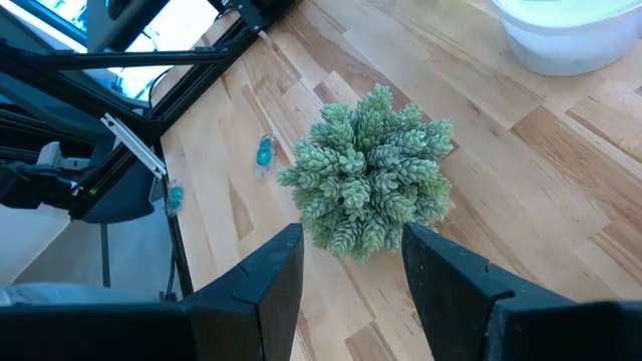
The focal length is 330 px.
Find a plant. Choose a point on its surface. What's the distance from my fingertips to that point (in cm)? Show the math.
Where the fingertips would meet: at (357, 236), depth ≈ 10.9 cm
Plant: at (366, 179), depth ≈ 25.2 cm
Forward = object depth - fingertip depth = 25.2 - 10.9 = 14.3 cm
Right of the fingertips ≈ 2.1 cm
Down from the fingertips ≈ -1.9 cm
Straight-line distance = √(forward² + right² + down²) = √(14.3² + 2.1² + (-1.9)²) = 14.6 cm
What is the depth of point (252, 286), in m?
0.064
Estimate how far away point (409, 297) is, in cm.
32.0
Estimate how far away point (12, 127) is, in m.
2.331
